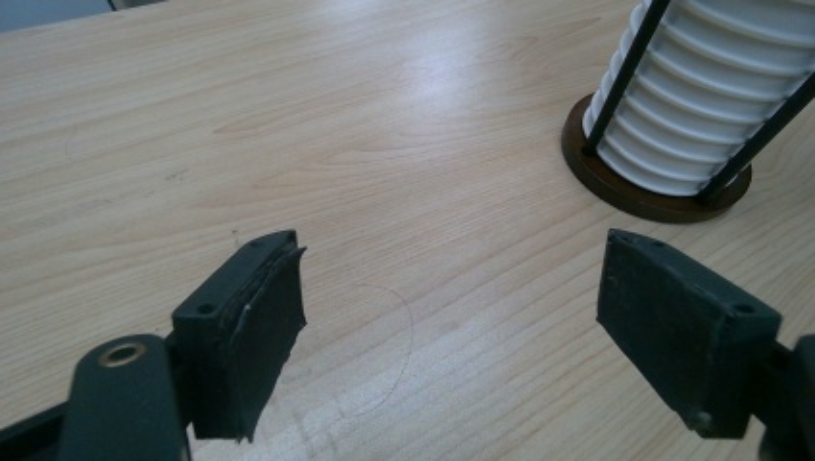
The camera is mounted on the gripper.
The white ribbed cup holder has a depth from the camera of 180 millimeters.
